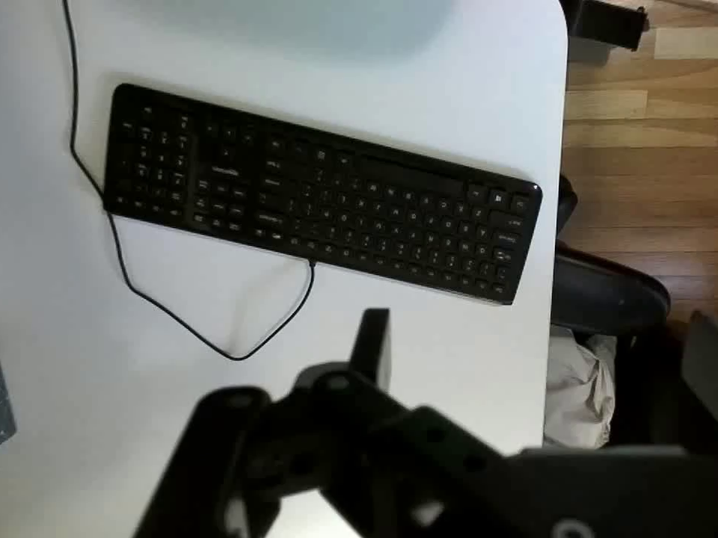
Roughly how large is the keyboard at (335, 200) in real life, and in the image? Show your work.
Real size ~ 44.9 cm
Endpoints: (108, 145), (528, 247)
Size in pixels = sqrt((528 - 108)**2 + (247 - 145)**2) = 432 px
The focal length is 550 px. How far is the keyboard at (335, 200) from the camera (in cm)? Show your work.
Distance from the camera = focal length * real size / size in pixels = 550 * 44.9 / 432 = 57.2 cm
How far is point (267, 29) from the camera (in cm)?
54.4
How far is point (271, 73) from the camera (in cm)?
55.8
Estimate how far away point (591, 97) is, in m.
1.232
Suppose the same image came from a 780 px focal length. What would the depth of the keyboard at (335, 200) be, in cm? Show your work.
Distance from the camera = focal length * real size / size in pixels = 780 * 44.9 / 432 = 81.1 cm
